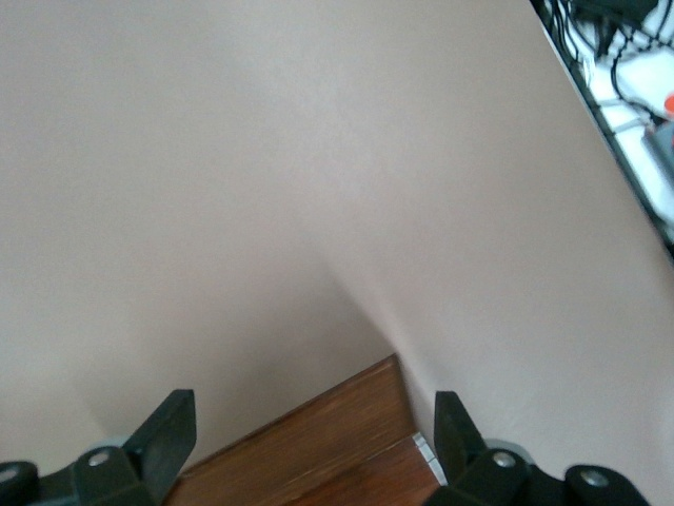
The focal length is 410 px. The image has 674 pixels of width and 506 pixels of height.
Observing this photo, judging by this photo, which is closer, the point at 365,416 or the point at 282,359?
the point at 365,416

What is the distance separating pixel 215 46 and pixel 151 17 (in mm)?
93

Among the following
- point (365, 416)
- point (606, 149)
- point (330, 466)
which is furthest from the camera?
point (606, 149)

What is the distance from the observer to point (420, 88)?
0.508 meters

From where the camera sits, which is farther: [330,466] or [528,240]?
[528,240]

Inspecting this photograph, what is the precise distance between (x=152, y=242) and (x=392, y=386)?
0.358m

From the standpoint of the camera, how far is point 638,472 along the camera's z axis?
1.714ft

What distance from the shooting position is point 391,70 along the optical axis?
0.509m

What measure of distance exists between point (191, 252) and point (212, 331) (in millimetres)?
108

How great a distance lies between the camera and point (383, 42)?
1.665ft

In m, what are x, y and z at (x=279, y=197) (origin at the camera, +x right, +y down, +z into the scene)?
(-0.078, -0.077, 0.526)

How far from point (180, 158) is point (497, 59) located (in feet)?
1.379

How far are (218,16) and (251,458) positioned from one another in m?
0.544

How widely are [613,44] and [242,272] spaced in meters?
0.540

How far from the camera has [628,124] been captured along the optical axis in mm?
501

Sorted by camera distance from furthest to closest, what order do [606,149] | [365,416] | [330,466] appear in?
[606,149] > [365,416] > [330,466]

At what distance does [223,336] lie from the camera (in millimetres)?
541

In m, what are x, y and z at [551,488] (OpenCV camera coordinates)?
(0.052, 0.057, 0.100)

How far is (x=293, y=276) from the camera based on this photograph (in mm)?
531

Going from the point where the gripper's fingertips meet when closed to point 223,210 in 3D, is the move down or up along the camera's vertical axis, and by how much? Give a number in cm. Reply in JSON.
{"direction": "up", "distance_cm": 12.4}

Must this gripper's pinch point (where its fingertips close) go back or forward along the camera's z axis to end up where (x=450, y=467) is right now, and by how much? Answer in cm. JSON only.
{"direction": "back", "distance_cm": 3.5}

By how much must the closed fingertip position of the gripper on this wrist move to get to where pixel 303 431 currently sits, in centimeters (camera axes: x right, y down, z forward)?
(-3.0, 13.2, 29.1)

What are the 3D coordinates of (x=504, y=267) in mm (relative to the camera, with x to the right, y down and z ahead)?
(209, 12, 516)

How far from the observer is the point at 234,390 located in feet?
1.786

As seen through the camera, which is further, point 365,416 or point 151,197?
point 151,197

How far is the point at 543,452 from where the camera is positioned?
0.527 meters

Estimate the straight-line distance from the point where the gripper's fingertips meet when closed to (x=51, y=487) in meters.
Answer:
0.089
